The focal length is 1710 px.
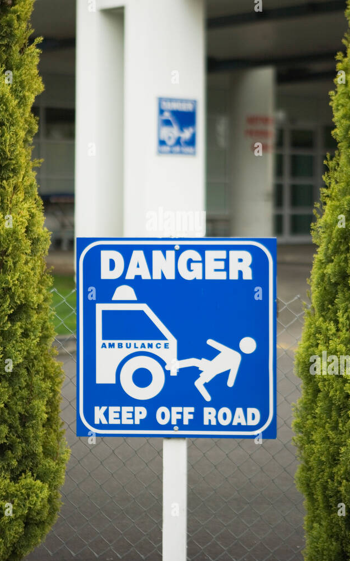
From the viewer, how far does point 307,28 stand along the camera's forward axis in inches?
1285

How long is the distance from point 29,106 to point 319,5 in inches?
858

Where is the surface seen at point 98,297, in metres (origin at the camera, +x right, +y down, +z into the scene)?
(-0.28, 0.06, 6.23)

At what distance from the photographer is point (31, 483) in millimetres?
6407

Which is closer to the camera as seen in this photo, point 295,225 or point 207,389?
point 207,389

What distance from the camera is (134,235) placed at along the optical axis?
84.1 ft

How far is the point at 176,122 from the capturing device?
2463cm

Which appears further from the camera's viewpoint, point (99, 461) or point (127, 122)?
point (127, 122)

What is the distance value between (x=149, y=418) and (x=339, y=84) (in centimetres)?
145

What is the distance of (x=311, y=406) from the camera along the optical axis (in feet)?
21.2

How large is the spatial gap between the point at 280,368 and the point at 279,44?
21237mm

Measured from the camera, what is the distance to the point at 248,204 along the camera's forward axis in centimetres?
3904

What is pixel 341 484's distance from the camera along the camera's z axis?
20.0ft

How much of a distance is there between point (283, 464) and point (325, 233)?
5.94 m

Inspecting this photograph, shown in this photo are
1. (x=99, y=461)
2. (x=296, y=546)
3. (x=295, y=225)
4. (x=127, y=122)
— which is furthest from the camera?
(x=295, y=225)

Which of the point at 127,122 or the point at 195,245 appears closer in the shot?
the point at 195,245

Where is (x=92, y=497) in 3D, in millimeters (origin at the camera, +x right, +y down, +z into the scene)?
(-508, 1333, 10520)

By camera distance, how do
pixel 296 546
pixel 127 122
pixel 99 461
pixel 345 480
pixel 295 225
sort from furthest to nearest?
1. pixel 295 225
2. pixel 127 122
3. pixel 99 461
4. pixel 296 546
5. pixel 345 480

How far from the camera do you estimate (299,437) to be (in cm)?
654

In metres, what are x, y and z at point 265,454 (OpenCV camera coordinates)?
(0.66, 1.26, 12.45)

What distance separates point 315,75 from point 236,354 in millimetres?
36671

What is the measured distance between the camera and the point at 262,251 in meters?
6.17

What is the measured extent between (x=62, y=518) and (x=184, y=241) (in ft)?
13.5
